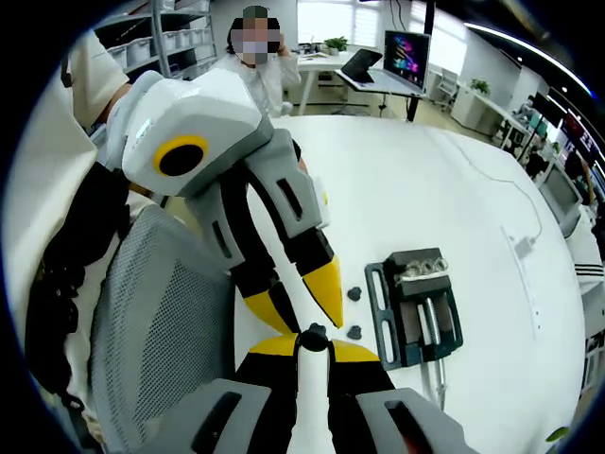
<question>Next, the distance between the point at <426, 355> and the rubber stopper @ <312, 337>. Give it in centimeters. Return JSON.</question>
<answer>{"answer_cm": 17.4}</answer>
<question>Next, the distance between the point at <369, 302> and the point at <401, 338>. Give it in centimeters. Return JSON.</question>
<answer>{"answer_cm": 6.6}</answer>
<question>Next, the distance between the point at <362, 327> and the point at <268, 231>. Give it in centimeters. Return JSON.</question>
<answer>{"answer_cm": 20.0}</answer>
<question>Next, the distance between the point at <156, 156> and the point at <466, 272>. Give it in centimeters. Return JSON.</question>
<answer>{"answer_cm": 40.0}</answer>
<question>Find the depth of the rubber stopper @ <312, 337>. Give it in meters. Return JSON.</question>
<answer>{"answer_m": 0.114}</answer>
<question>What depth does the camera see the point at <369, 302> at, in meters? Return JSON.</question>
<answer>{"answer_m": 0.251}</answer>
